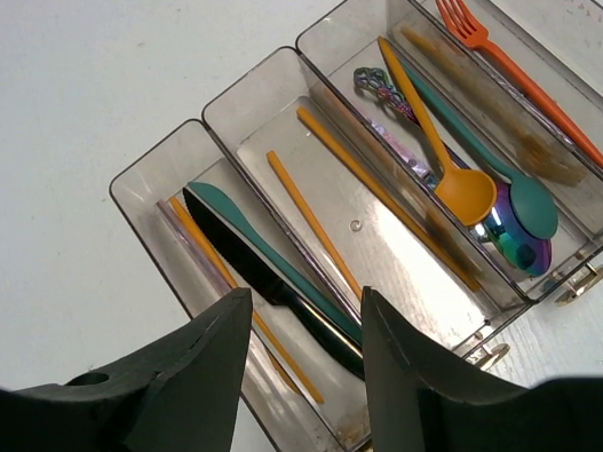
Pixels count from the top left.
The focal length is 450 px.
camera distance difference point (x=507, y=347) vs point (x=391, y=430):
16.7 cm
